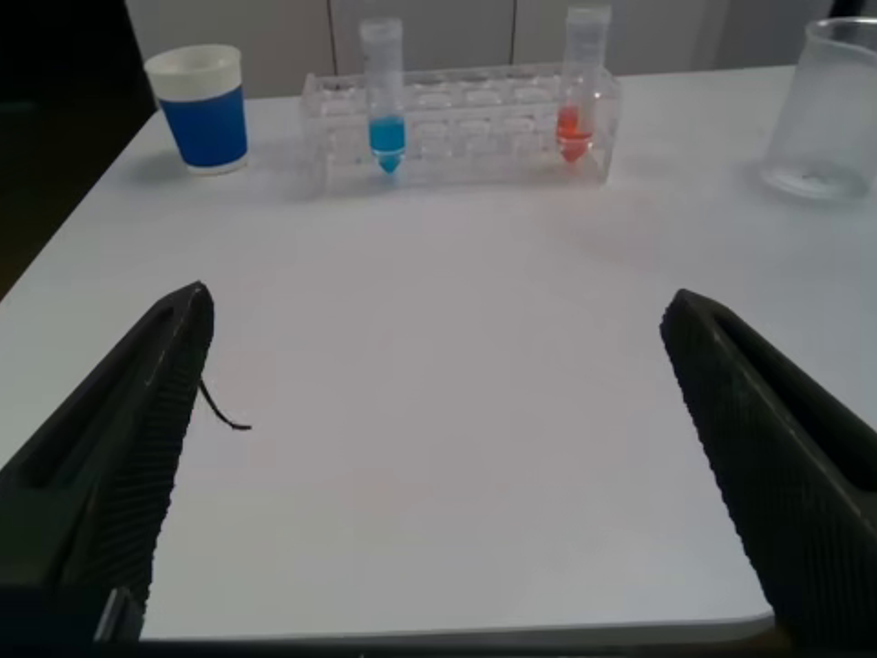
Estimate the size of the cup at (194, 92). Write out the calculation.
True size ≈ 10.8 cm
Edges: (191, 45), (201, 175)
Size in the image = √((201 − 191)² + (175 − 45)²) = 130 px
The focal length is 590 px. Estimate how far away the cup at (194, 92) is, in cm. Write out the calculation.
Distance = focal length × true size / size in the image = 590 × 10.8 / 130 = 49.0 cm
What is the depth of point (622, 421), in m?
0.284
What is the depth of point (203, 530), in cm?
25.2
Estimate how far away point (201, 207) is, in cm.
47.5
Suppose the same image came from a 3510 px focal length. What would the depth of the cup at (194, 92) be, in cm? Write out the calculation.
Distance = focal length × true size / size in the image = 3510 × 10.8 / 130 = 291.6 cm
